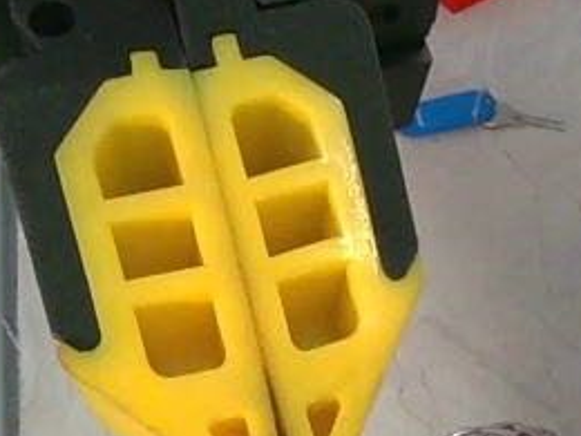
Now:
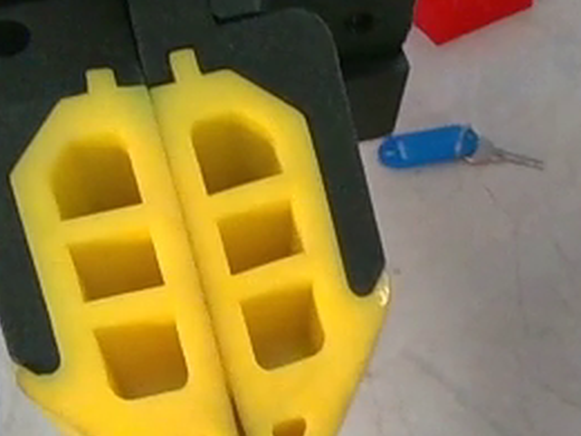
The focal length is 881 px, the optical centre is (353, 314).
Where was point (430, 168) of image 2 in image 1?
[448, 135]
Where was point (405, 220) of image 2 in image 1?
[424, 187]
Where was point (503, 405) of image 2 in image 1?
[528, 367]
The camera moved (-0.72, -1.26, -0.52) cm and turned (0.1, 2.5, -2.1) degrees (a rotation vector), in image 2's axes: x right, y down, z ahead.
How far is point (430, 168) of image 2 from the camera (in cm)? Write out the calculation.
Same point in image 1: (448, 135)
Lens distortion: small
Without the rotation = (448, 135) rotated by (-0.1, -2.5, 2.1) degrees = (416, 140)
Shift in y = 140 - 168 = -28 px
Pixels from centre = 140 - 314 = -174 px
Depth = (focal length × move down - pixels from centre × move ahead) / shift = (881 × (-1.26) - (-174) × (-0.52)) / (-28) = (-1110.06 - 90.48) / (-28) = -1200.54 / (-28) = 42.9 cm
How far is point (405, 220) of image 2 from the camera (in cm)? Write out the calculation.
Same point in image 1: (424, 187)
Lens distortion: small
Without the rotation = (424, 187) rotated by (-0.1, -2.5, 2.1) degrees = (390, 191)
Shift in y = 191 - 220 = -29 px
Pixels from centre = 191 - 314 = -123 px
Depth = (focal length × move down - pixels from centre × move ahead) / shift = (881 × (-1.26) - (-123) × (-0.52)) / (-29) = (-1110.06 - 63.96) / (-29) = -1174.02 / (-29) = 40.5 cm
